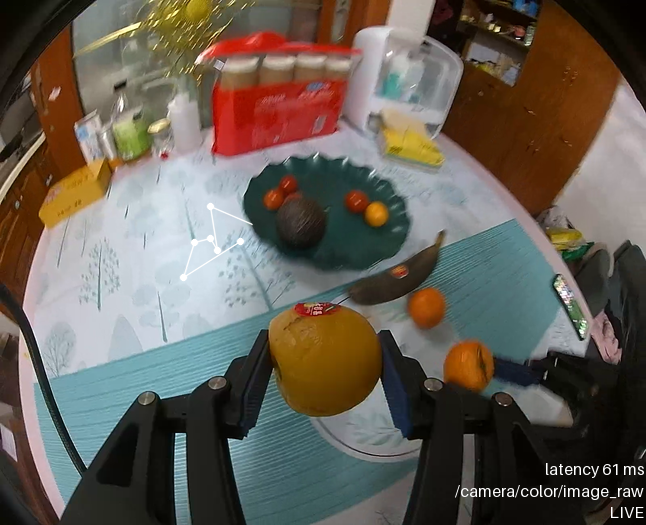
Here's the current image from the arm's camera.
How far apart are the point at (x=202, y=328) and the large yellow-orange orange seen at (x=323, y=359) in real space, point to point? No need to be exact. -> Straight-line distance, the point at (x=202, y=328) to the large yellow-orange orange seen at (x=323, y=359): 20 cm.
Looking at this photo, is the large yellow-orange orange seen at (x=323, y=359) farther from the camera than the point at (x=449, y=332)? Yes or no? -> no
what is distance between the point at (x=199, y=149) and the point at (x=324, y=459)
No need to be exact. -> A straight line from the point at (x=199, y=149) to the point at (x=324, y=459) would be 56 cm long.
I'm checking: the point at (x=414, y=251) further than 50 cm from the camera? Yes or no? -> no
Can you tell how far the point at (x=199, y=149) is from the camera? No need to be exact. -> The z-distance from the camera to the point at (x=199, y=149) is 43 cm.
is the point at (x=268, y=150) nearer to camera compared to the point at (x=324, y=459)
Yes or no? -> no
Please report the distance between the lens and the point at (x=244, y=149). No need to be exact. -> The estimated depth of the point at (x=244, y=149) from the camera is 41 cm.
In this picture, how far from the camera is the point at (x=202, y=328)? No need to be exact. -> The distance between the lens and the point at (x=202, y=328) is 24 cm.
